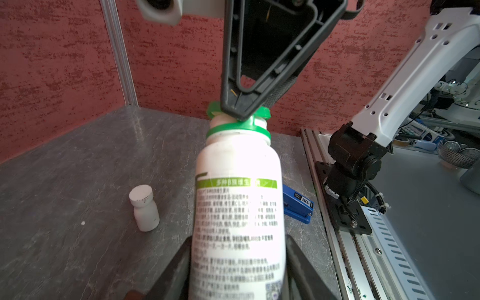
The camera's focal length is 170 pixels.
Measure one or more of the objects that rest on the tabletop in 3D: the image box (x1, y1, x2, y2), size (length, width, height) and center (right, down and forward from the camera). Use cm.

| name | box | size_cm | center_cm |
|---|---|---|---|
| small white bottle | [129, 185, 160, 232] | [3.2, 2.9, 7.3] | [-15.4, 9.3, 27.8] |

